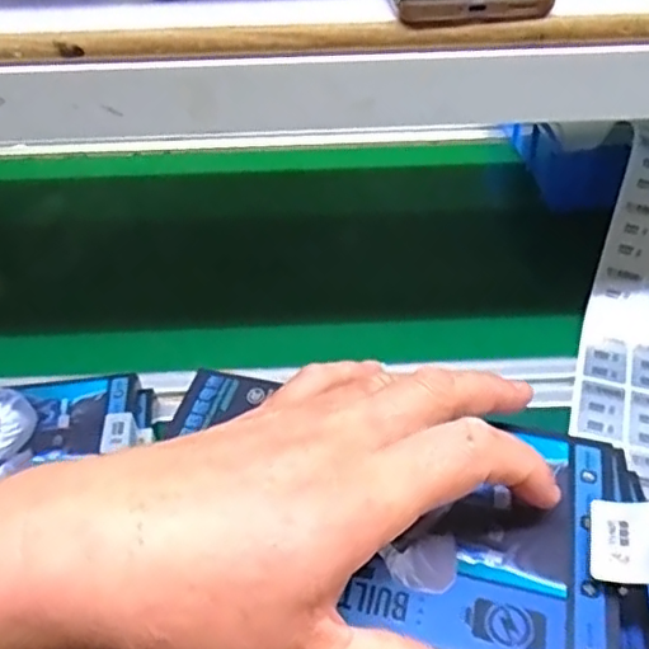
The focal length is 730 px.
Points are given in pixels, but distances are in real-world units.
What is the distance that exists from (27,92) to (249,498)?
262 mm

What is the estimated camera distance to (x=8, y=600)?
0.189 m

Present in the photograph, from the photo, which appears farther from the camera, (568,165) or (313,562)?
(568,165)

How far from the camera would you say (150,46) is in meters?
0.347

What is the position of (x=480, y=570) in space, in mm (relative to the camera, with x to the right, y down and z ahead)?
(50, 79, 239)

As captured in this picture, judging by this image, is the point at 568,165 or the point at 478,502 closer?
the point at 478,502

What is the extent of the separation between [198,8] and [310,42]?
68 mm

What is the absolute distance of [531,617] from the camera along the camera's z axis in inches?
8.95

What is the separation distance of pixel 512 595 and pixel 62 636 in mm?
132

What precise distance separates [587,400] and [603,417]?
0.015 metres

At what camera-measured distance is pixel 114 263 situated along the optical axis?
605mm

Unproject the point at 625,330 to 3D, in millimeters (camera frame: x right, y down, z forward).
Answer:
(206, 4, 499)

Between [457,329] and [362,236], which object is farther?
[362,236]

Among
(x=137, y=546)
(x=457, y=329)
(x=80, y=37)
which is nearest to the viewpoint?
(x=137, y=546)

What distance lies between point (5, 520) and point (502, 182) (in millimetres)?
607

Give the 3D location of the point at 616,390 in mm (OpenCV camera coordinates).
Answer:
(188, 42, 473)

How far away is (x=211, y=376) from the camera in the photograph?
30.3 cm

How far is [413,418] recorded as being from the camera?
0.787ft

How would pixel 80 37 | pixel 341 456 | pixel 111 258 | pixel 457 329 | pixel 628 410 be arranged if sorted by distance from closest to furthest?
1. pixel 341 456
2. pixel 80 37
3. pixel 628 410
4. pixel 457 329
5. pixel 111 258

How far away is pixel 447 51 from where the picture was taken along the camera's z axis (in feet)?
1.152

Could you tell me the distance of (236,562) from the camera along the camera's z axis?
19.5 centimetres

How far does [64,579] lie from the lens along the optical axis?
0.189m

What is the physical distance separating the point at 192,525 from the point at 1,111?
0.269m
